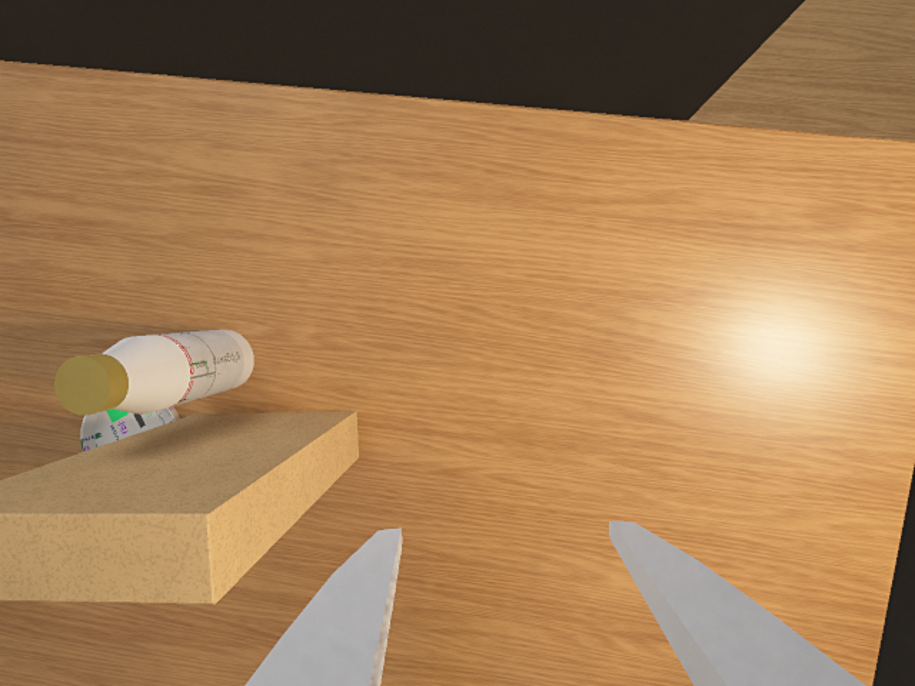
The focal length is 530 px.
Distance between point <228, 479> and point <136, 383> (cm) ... 9.1
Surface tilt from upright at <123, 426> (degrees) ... 90
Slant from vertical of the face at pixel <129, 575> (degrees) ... 90
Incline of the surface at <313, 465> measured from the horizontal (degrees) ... 90
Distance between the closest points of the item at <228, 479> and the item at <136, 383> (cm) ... 1.8
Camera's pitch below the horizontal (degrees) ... 84
